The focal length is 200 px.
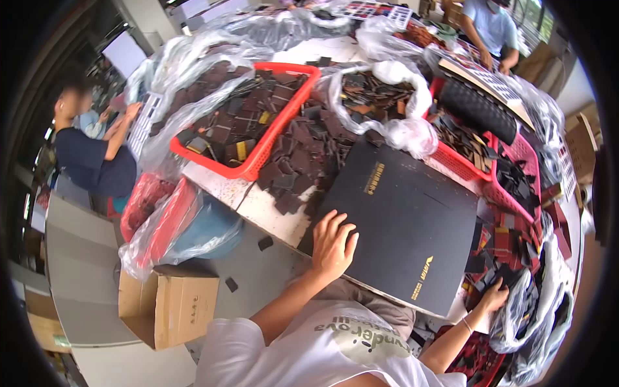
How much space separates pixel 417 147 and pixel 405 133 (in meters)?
0.051

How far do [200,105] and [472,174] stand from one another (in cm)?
84.7

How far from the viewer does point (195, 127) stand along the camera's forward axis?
0.557 m

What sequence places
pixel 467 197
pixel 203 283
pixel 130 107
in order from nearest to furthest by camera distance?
pixel 467 197, pixel 130 107, pixel 203 283

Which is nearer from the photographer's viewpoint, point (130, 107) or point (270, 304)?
point (270, 304)

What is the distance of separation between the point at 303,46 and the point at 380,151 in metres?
0.853

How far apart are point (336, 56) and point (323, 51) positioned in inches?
3.32

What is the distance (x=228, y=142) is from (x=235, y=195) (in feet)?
0.505

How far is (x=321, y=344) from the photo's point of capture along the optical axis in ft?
0.704

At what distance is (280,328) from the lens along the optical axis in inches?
13.40

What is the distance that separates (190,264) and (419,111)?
1289 millimetres

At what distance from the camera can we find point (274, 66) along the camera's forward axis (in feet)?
2.020

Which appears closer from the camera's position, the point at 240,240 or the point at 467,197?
the point at 467,197

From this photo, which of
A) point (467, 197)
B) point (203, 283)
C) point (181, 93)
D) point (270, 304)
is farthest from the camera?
point (203, 283)

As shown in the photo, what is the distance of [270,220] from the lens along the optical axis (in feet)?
1.694

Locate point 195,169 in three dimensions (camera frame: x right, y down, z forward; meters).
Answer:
(-0.386, -0.083, 0.597)

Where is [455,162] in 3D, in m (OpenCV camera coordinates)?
(0.431, -0.091, 0.469)

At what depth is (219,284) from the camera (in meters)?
1.152

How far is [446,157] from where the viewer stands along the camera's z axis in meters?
0.483

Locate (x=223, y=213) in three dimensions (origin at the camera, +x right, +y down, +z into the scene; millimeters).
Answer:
(-410, 92, 883)

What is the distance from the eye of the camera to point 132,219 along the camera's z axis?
0.677m

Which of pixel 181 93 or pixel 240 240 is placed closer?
pixel 181 93

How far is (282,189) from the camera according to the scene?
0.532 m
